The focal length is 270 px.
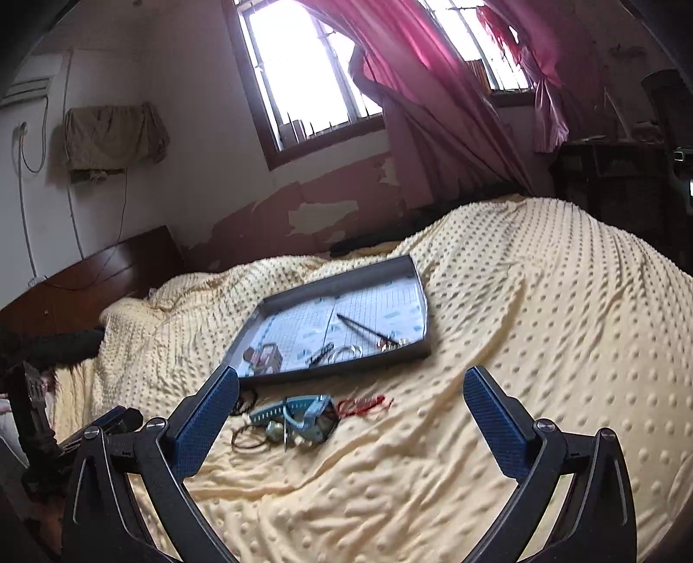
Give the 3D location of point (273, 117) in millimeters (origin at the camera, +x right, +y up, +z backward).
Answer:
(-412, 969, -1206)

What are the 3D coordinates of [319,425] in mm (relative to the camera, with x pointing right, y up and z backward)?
(-29, -137, -250)

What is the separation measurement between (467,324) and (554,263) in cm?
16.3

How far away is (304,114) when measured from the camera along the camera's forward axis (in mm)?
1225

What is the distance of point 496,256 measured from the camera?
0.412 metres

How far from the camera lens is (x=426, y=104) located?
3.074 feet

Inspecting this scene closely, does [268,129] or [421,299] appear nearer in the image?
[421,299]

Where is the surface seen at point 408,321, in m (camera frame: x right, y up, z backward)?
(0.089, -0.044, -0.386)

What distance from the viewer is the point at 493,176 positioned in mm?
985

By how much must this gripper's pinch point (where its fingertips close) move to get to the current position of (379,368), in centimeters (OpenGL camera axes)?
(3.8, -5.8, -19.3)

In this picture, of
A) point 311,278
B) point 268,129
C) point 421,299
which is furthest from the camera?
point 268,129

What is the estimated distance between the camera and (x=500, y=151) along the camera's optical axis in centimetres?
88.2

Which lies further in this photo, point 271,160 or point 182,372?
point 271,160

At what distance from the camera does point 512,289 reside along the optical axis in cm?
32.1

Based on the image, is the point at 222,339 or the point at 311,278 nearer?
the point at 222,339

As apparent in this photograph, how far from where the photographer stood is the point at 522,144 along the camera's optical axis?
3.061 feet

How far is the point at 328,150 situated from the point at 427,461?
4.340 ft

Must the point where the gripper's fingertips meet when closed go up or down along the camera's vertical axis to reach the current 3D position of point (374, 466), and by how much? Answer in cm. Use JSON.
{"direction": "down", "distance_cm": 11.3}

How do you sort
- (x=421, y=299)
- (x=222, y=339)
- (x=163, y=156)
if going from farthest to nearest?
(x=163, y=156)
(x=222, y=339)
(x=421, y=299)

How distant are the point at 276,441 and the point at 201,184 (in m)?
1.617

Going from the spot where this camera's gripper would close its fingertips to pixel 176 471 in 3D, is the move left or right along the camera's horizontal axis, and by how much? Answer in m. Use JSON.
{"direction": "left", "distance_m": 0.052}

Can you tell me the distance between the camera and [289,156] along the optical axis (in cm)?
123.2

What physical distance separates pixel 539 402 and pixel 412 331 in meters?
0.209

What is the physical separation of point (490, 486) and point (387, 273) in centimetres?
42.1

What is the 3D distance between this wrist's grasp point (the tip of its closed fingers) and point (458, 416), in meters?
0.152

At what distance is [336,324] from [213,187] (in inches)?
54.77

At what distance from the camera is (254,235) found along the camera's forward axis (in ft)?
4.770
